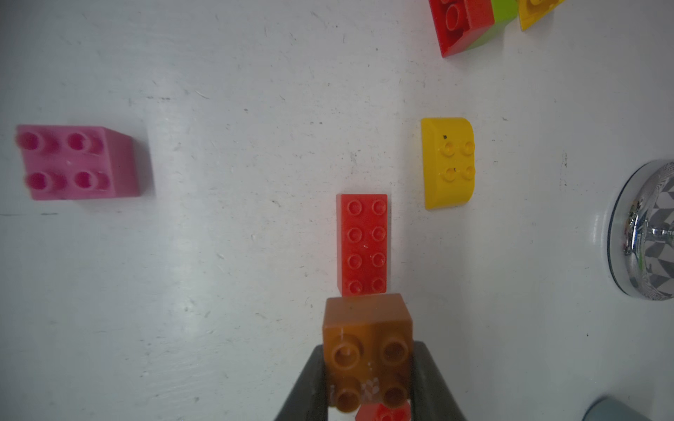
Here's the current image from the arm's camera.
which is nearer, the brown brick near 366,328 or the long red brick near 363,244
brown brick
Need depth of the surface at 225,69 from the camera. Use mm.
144
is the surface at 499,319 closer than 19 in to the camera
Yes.
